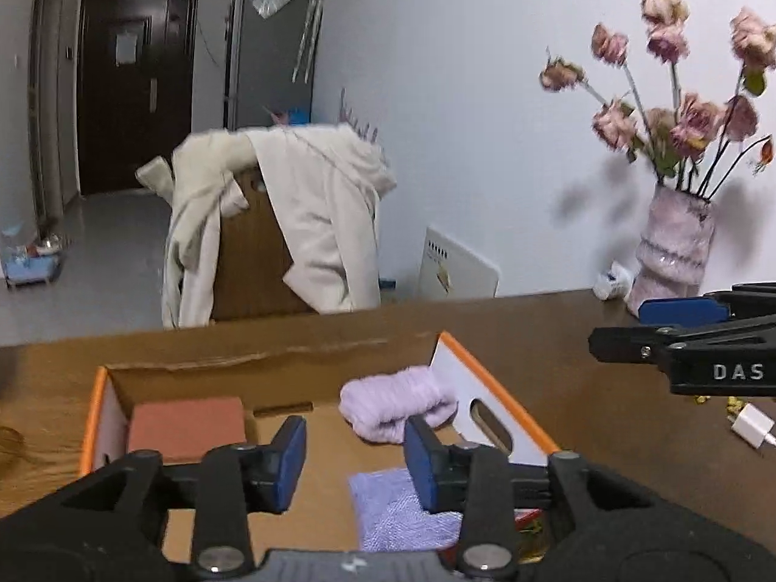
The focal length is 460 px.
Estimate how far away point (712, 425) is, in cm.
43.7
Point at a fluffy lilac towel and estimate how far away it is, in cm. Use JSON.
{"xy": [376, 406], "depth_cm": 38.9}
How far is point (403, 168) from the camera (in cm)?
174.1
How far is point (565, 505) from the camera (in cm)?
7.6
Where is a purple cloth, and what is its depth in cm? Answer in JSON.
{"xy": [393, 522], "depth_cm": 28.6}
